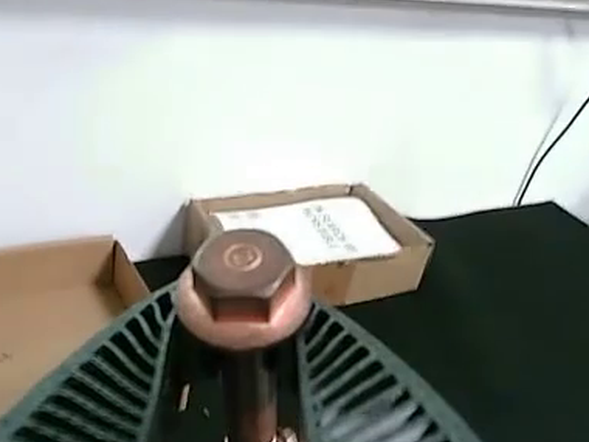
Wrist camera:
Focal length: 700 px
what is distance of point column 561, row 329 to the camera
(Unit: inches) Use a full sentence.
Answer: From the lens, point column 561, row 329 is about 24.8in away.
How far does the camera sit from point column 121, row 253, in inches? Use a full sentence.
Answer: Point column 121, row 253 appears at a camera distance of 21.0in.
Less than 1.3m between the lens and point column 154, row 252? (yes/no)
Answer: Yes.
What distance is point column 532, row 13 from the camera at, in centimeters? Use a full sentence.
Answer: The camera is separated from point column 532, row 13 by 67.1cm.
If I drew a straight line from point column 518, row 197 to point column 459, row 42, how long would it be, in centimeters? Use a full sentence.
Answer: The distance separating point column 518, row 197 and point column 459, row 42 is roughly 25.7cm.
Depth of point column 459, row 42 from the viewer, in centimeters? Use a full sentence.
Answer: Point column 459, row 42 has a depth from the camera of 64.8cm.
